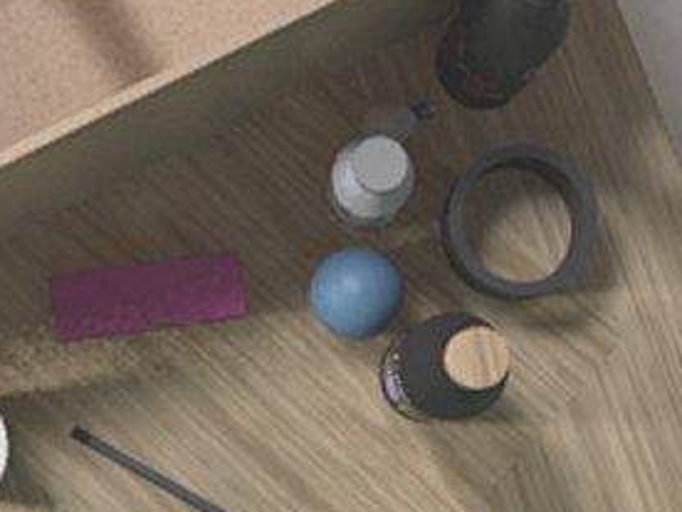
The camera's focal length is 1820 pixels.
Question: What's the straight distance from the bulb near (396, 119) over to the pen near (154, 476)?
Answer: 263 millimetres

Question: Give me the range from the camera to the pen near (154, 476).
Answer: 1105 millimetres

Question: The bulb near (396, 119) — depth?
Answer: 1118 millimetres

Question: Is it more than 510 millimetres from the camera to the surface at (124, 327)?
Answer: yes

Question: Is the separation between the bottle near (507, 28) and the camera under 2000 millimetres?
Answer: yes

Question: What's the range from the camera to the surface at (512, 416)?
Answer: 1131 millimetres

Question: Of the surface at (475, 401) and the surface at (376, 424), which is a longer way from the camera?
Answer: the surface at (376, 424)

